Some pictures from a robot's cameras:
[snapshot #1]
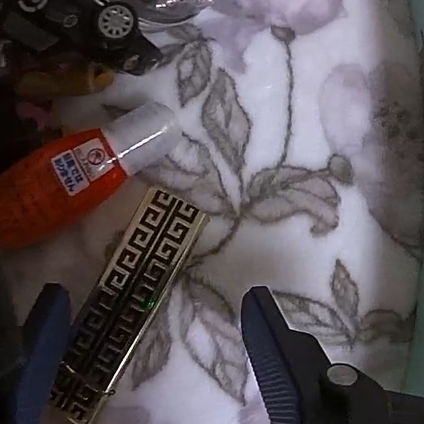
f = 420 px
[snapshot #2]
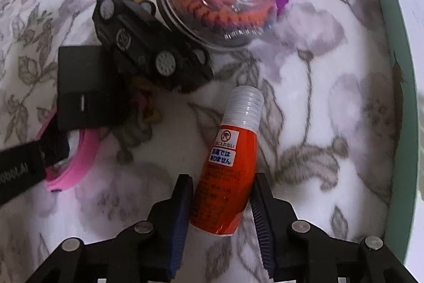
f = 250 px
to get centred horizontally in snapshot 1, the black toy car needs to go right.
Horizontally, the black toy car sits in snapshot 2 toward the left.
